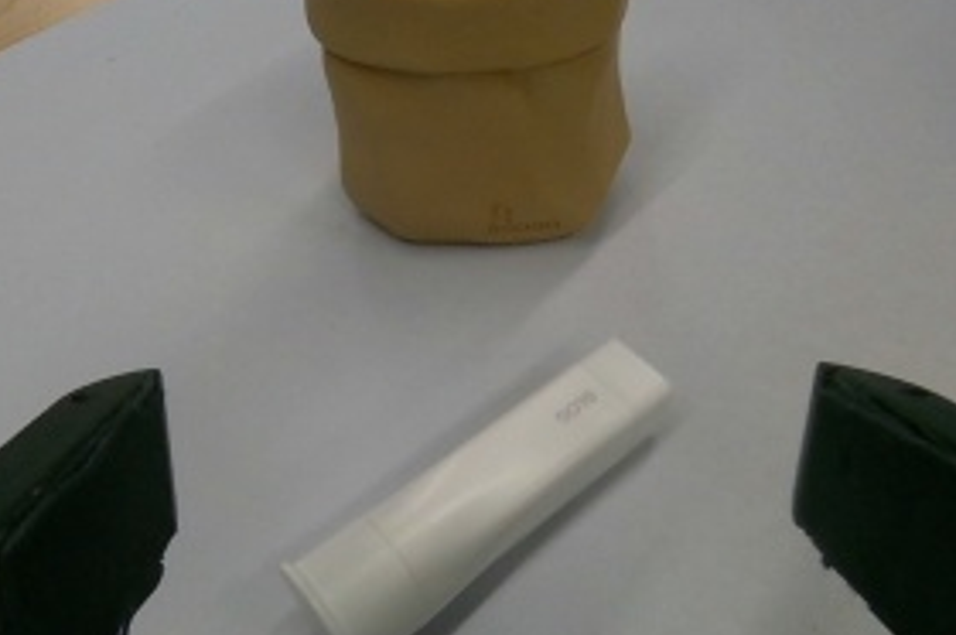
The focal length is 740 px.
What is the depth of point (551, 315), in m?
0.20
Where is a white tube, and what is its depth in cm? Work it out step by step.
Pixel: (384, 571)
Opposite edges: (456, 450), (518, 540)
Span in the image = sqrt((518 - 456)**2 + (540 - 450)**2) = 109 px
Physical span ~ 2.2 cm
Depth = focal length * physical span / span in the image = 740 * 2.2 / 109 = 14.9 cm
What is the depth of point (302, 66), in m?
0.27
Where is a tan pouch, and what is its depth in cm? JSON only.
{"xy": [466, 32], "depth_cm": 15.9}
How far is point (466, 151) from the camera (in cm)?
18.4
